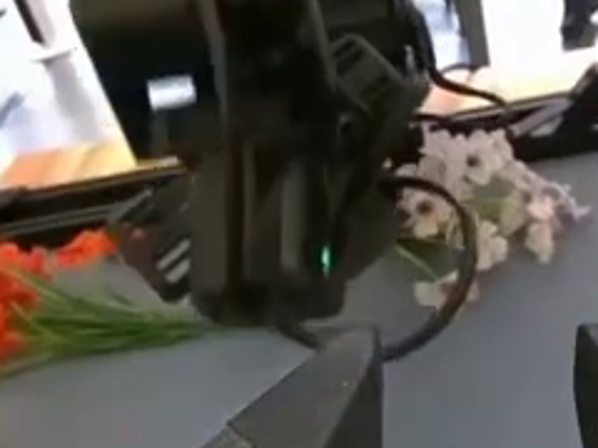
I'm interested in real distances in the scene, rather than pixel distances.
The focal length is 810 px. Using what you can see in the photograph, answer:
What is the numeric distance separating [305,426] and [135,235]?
0.366 meters

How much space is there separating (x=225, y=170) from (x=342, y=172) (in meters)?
0.056

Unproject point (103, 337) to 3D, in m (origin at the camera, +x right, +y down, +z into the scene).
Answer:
(-0.123, 0.073, 0.539)

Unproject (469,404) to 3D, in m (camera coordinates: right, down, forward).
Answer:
(0.090, 0.095, 0.416)

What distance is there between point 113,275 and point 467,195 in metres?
0.268

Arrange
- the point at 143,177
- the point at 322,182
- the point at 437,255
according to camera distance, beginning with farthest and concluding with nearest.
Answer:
the point at 143,177 > the point at 437,255 > the point at 322,182

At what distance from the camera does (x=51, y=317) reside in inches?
21.64

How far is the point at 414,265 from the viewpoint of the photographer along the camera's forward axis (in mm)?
526

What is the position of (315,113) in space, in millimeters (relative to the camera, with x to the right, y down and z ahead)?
(7, -41, 302)

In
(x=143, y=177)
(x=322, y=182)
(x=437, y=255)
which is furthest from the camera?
(x=143, y=177)

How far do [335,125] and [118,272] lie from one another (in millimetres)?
335

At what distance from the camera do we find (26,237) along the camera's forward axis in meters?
0.672

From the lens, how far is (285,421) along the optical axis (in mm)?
77

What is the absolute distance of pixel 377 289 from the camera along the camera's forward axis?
51.7 centimetres

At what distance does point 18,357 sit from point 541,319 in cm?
33.4

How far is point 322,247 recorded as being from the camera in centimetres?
30.7

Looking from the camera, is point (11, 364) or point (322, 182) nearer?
point (322, 182)

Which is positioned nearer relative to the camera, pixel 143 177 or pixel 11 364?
pixel 11 364

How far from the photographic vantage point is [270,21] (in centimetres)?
27.6

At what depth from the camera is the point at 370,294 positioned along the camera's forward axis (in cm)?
51.4

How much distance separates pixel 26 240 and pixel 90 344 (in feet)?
0.557

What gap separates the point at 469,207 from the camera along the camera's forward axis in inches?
19.26
